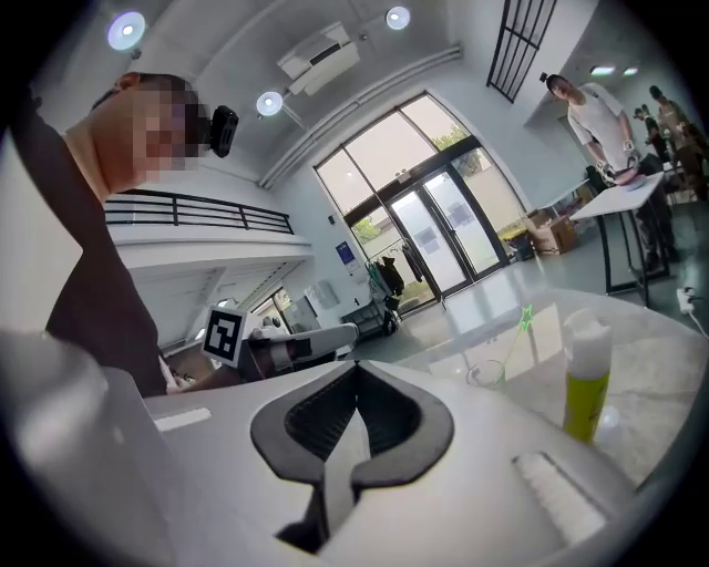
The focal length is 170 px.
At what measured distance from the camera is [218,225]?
88.15 inches

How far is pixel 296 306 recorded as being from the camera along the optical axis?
3762 millimetres

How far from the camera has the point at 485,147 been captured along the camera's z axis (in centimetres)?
239.4

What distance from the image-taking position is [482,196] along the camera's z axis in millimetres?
2723

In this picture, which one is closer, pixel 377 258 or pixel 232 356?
pixel 232 356

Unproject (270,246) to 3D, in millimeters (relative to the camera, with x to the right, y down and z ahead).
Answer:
(-1560, -592, 2797)

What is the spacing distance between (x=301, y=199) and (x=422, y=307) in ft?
12.418

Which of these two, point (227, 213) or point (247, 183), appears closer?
point (227, 213)

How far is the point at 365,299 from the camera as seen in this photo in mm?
3550

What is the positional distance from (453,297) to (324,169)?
4.257 metres

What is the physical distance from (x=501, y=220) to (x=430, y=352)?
360.7cm

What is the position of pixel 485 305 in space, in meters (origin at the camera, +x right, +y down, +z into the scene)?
(1.831, 0.371, 2.032)

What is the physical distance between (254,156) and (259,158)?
18.3 centimetres

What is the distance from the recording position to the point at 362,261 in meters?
3.485

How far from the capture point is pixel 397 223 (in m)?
3.398

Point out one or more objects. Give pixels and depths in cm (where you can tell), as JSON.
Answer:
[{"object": "stick", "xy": [516, 342]}, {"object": "cup", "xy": [484, 374], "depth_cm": 27.6}]

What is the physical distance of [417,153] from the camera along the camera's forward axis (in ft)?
9.926

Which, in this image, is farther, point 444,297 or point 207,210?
point 444,297
